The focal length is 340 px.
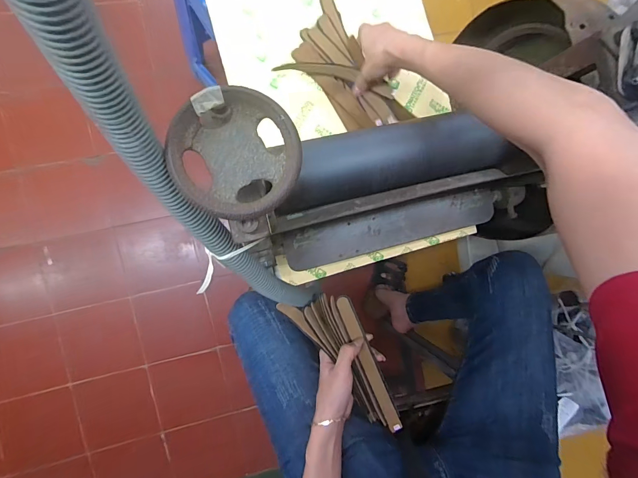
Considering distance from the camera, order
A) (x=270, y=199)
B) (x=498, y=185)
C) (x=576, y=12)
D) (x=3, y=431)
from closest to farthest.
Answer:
1. (x=270, y=199)
2. (x=576, y=12)
3. (x=498, y=185)
4. (x=3, y=431)

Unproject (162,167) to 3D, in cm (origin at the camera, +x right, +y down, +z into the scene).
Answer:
(-9.7, -4.4, 21.2)

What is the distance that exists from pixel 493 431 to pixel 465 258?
1.933 ft

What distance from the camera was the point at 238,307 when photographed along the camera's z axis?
0.507 m

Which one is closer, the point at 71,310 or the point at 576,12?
the point at 576,12

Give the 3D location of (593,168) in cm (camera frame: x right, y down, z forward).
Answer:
(17.7, -4.5, 22.1)

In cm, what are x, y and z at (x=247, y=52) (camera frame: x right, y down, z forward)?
(-10.9, -28.6, 52.6)

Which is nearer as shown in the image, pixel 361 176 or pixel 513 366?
pixel 361 176

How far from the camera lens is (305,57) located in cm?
53.4

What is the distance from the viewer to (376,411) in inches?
18.22

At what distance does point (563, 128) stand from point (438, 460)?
0.444 meters

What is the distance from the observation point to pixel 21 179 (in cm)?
88.4

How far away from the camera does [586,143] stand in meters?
0.229

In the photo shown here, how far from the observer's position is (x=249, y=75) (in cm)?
52.4

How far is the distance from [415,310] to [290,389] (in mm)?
486

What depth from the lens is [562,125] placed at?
0.789 ft

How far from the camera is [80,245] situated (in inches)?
36.00

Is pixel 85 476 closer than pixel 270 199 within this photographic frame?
No

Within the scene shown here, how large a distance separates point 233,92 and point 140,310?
2.936ft

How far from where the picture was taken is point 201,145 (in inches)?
8.71

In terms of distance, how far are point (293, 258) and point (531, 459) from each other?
16.76 inches

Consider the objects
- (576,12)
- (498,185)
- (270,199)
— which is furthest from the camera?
(498,185)

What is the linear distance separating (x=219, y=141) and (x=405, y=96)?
418 mm
